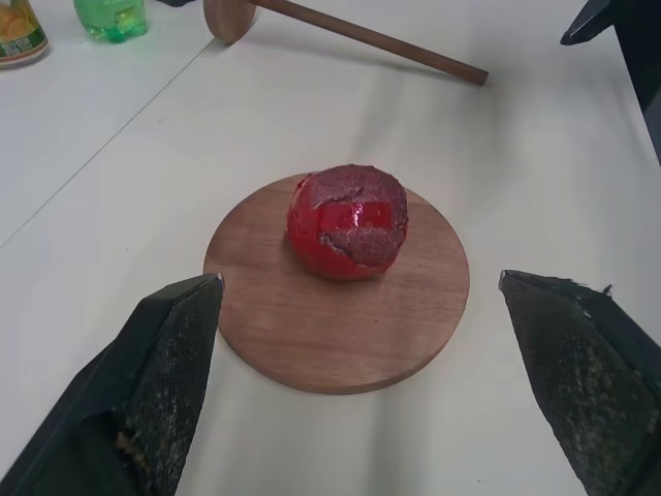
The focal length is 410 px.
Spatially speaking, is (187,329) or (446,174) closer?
(187,329)

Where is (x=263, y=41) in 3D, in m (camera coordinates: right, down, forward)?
(-0.069, -0.214, 0.417)

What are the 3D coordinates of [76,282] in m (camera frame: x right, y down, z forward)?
(-0.143, 0.018, 0.228)

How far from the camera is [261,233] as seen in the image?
0.234m

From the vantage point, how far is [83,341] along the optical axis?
0.676 ft

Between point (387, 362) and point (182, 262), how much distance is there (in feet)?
0.429

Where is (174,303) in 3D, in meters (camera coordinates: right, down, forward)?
(-0.029, 0.010, 0.076)

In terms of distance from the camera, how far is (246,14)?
16.14 inches

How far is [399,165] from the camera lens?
29.4 cm

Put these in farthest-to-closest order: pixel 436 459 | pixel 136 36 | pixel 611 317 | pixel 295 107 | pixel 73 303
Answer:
pixel 136 36, pixel 295 107, pixel 73 303, pixel 436 459, pixel 611 317

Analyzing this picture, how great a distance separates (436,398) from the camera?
7.49 inches

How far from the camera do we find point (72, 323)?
0.212m

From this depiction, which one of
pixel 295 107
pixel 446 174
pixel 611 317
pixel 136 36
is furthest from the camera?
pixel 136 36

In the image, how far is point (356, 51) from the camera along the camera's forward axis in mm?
401

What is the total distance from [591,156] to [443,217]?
0.495 ft

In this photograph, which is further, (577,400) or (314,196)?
(314,196)

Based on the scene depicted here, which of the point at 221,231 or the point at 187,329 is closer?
the point at 187,329

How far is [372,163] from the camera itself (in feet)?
0.965

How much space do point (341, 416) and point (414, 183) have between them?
165mm

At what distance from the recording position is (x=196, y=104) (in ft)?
1.129

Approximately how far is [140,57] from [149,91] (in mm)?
70

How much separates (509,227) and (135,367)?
0.800 feet

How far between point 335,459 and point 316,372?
3.7 centimetres
